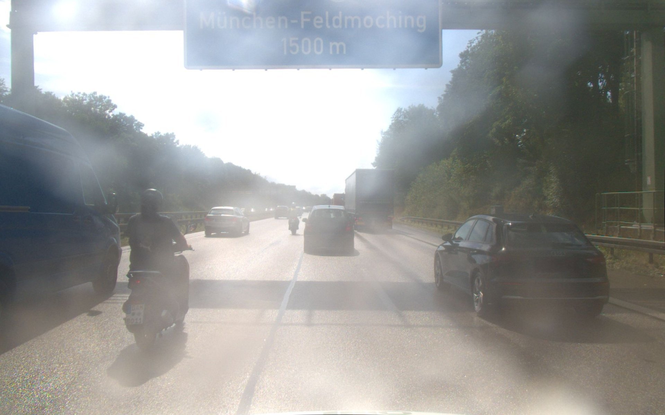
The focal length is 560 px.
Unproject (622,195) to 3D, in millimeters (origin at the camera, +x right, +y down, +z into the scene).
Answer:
(11952, -328, 23460)

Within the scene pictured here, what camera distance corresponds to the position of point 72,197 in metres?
8.12

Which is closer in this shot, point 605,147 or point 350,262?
point 350,262

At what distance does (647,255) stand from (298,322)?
12.1 m

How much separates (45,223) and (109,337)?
2.82 meters

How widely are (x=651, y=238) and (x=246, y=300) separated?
542 inches

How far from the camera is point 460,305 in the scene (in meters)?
8.89

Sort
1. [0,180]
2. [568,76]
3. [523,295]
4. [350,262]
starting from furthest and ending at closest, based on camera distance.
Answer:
[568,76]
[350,262]
[523,295]
[0,180]

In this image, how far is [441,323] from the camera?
751cm

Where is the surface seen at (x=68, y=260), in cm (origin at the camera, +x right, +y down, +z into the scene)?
(-384, 77, 797)

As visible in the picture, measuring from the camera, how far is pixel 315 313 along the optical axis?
815 cm

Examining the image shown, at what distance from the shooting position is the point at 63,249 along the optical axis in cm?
777

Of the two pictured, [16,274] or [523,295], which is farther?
[523,295]

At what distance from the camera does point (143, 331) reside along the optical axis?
5172mm

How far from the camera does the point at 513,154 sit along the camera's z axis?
4348 cm

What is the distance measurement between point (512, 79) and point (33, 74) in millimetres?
20363

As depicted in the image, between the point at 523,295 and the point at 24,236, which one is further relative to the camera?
the point at 523,295

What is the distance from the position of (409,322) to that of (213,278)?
558 cm

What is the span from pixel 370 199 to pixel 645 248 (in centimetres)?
2304

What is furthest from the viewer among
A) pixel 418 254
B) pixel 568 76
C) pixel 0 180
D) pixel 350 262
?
pixel 568 76

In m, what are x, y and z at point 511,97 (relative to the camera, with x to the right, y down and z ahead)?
(8.80, -5.14, 28.31)

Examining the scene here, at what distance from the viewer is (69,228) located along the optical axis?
7875 millimetres

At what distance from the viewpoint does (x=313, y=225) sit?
1868 cm
